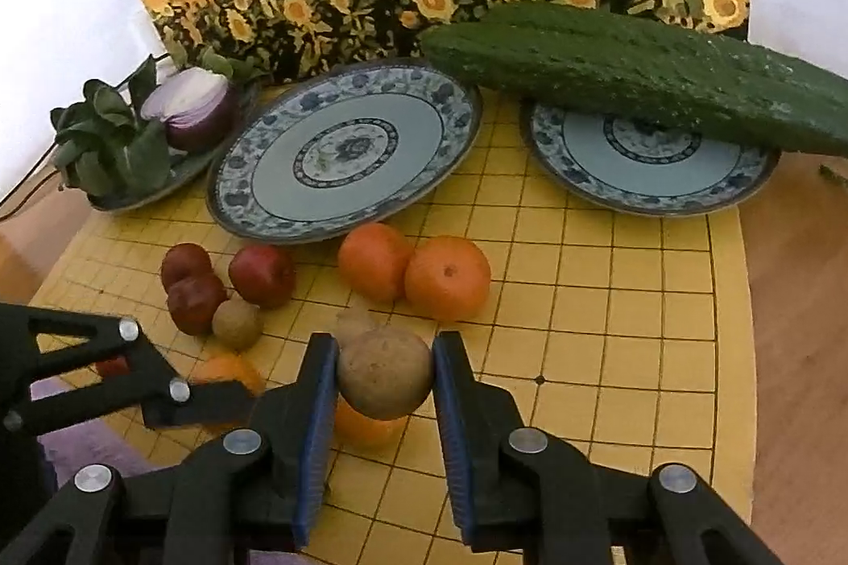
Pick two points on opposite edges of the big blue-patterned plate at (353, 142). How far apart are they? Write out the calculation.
Actual size ≈ 17.0 cm
Opposite edges: (208, 203), (479, 98)
Size in the image = √((479 − 208)² + (203 − 98)²) = 291 px
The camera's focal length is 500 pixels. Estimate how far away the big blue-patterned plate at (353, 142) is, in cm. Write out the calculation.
Depth = focal length × actual size ÷ size in the image = 500 × 17.0 ÷ 291 = 29.2 cm
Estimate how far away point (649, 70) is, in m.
0.205
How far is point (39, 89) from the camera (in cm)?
47.2
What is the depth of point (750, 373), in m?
0.144
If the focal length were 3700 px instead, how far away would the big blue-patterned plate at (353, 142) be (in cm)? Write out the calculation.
Depth = focal length × actual size ÷ size in the image = 3700 × 17.0 ÷ 291 = 216.2 cm
